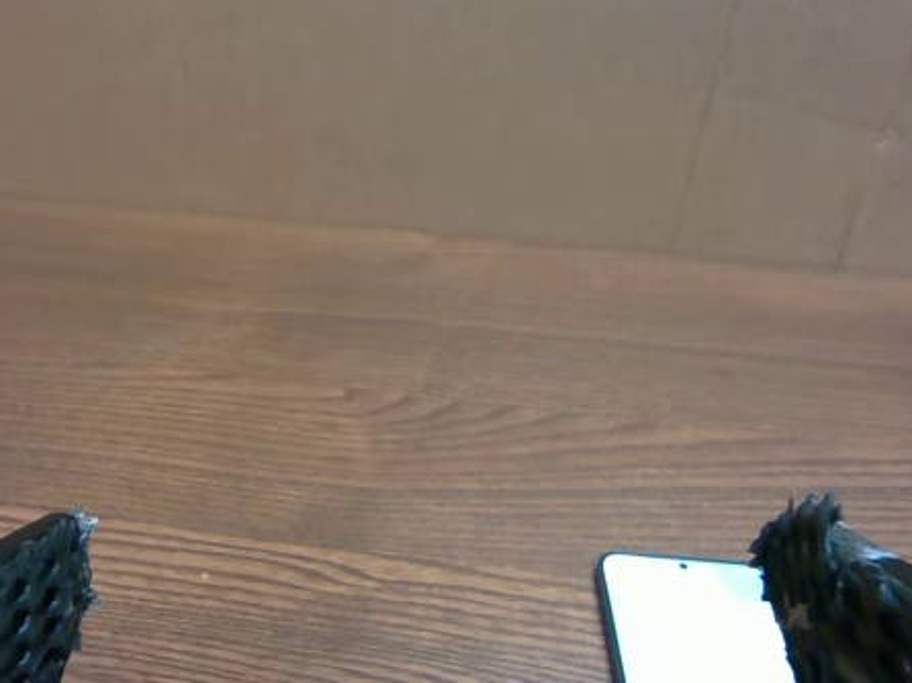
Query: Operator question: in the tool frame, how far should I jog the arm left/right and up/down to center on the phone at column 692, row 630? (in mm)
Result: 116 mm right / 163 mm down
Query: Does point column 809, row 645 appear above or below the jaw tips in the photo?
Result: below
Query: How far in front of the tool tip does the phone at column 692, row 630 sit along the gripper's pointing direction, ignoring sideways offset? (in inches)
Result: 4.6 in
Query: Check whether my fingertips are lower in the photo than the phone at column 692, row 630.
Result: no
